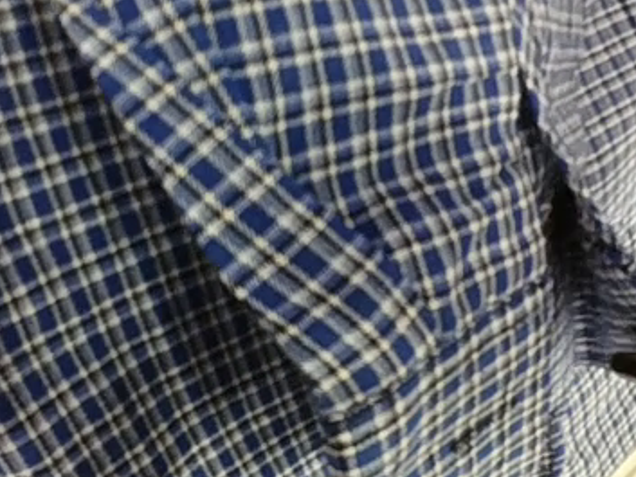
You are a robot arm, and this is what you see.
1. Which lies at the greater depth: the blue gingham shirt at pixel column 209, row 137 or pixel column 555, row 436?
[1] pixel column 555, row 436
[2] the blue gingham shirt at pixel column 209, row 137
1
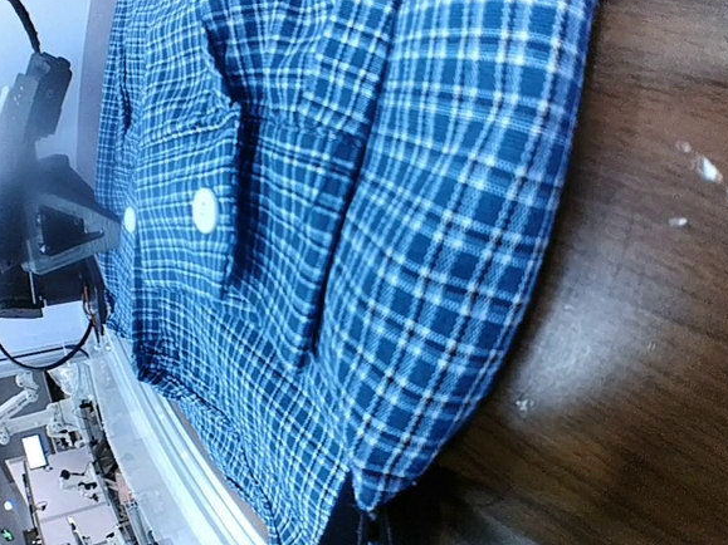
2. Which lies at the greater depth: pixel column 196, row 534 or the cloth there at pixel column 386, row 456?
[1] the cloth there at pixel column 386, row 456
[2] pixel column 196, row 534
2
